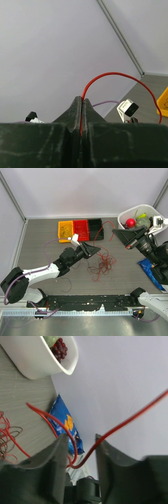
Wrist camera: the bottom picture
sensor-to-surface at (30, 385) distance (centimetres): 48.5
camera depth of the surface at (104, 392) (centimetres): 66.5
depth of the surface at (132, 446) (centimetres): 69.3
